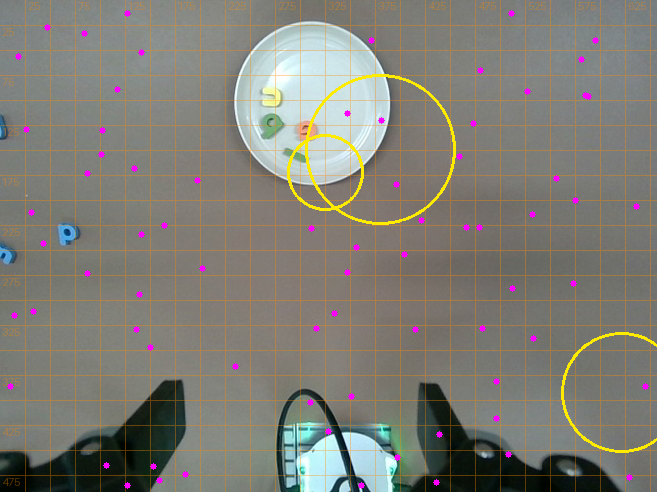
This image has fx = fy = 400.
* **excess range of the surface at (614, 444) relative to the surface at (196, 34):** 22.8 centimeters
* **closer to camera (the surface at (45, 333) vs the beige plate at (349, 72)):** The beige plate at (349, 72)
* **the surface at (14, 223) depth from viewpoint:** 58.3 centimeters
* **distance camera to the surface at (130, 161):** 55.4 centimeters
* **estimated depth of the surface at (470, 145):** 54.6 centimeters
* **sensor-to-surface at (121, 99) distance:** 52.5 centimeters
